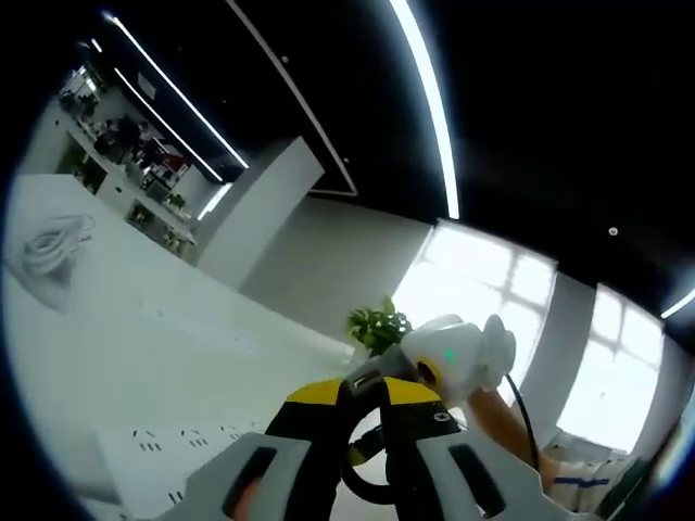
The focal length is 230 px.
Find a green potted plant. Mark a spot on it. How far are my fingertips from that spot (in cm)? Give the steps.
Where the fingertips would meet: at (353, 362), depth ≈ 12.4 cm
Green potted plant: at (377, 330), depth ≈ 97.4 cm
Forward = object depth − fingertip depth = 97.4 − 12.4 = 85.0 cm
Right of the fingertips ≈ 8.5 cm
Down from the fingertips ≈ 19.5 cm
Total distance = √(forward² + right² + down²) = √(85.0² + 8.5² + 19.5²) = 87.6 cm
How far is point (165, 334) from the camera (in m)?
0.24
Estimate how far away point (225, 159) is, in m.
3.59
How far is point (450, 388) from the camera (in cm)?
15.3
